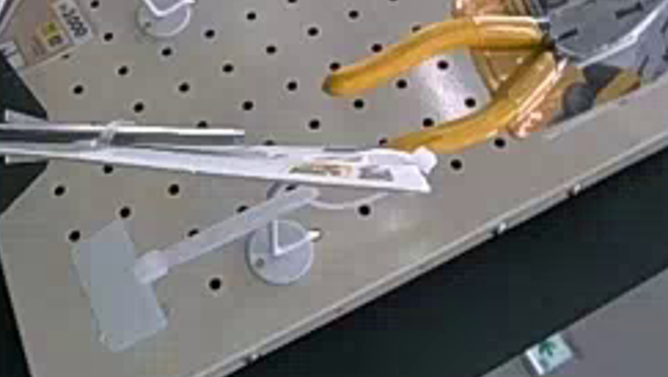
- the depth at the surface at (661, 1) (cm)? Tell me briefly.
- 28 cm.
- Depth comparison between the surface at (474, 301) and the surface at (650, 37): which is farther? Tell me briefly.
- The surface at (474, 301) is the farther one.
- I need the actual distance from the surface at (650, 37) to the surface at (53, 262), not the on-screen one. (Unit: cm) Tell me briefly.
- Somewhere around 32 cm.
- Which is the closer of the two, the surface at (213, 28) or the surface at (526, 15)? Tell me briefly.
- The surface at (526, 15) is closer to the camera.
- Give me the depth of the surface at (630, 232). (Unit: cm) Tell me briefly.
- I'd estimate 35 cm.
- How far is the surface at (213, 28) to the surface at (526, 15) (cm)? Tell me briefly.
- Around 19 cm.
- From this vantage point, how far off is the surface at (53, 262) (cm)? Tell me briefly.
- The depth is 31 cm.
